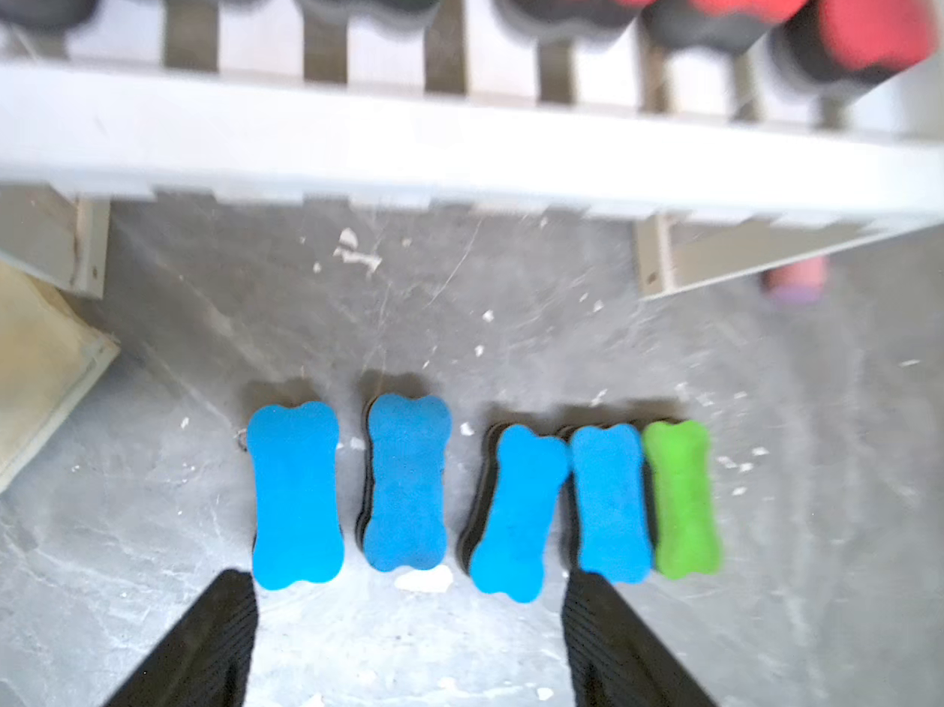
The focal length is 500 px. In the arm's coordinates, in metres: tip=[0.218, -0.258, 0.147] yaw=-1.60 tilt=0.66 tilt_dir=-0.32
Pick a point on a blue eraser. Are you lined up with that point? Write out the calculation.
Blue eraser: at (290, 433)
Spot straight below the gripper: (339, 487)
Gap right in the picture ≈ -0.022 m
Gap up in the picture ≈ 0.021 m
Picture right, in the arm's axes = (cos(yaw), sin(yaw)) = (cos(-1.60), sin(-1.60)) = (-0.029, -1.000)
Picture up, in the arm's axes = (-sin(yaw), cos(yaw)) = (1.000, -0.029)
Move = gap right × picture right + gap up × picture up = -0.022 × (-0.029, -1.000) + 0.021 × (1.000, -0.029) = (0.022, 0.021) m
Target = tip + move = (0.218, -0.258) + (0.022, 0.021) = (0.240, -0.237) m
Length of the move = √(0.022² + 0.021²) = 0.030 m
Lined up (within 0.02 m)? 0.030 ≥ 0.02, so no
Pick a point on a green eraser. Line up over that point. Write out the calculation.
Green eraser: at (675, 443)
Spot straight below the gripper: (339, 487)
Gap right in the picture ≈ 0.169 m
Gap up in the picture ≈ 0.014 m
Picture right, in the arm's axes = (cos(yaw), sin(yaw)) = (cos(-1.60), sin(-1.60)) = (-0.029, -1.000)
Picture up, in the arm's axes = (-sin(yaw), cos(yaw)) = (1.000, -0.029)
Move = gap right × picture right + gap up × picture up = 0.169 × (-0.029, -1.000) + 0.014 × (1.000, -0.029) = (0.009, -0.169) m
Target = tip + move = (0.218, -0.258) + (0.009, -0.169) = (0.227, -0.427) m
Length of the move = √(0.009² + (-0.169)²) = 0.169 m
Lined up to begin with (within 0.02 m)? 0.169 ≥ 0.02, so no
